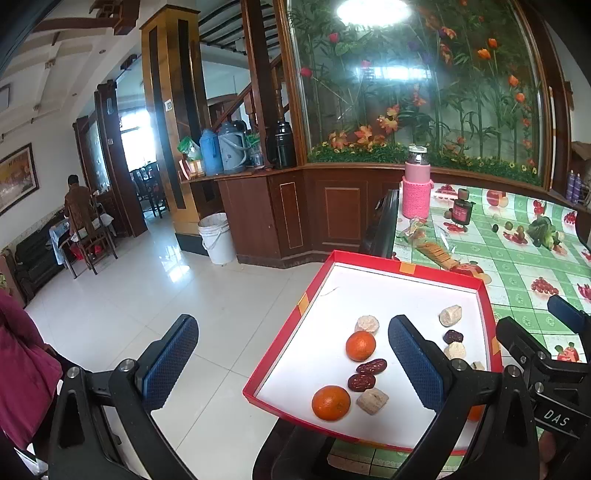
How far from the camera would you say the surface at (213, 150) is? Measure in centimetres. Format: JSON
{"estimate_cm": 143.9}
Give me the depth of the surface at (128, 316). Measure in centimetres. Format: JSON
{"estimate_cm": 138.3}
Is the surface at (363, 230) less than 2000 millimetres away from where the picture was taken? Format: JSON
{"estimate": true}
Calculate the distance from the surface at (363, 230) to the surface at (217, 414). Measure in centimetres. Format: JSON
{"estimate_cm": 138.0}
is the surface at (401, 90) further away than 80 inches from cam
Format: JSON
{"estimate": false}
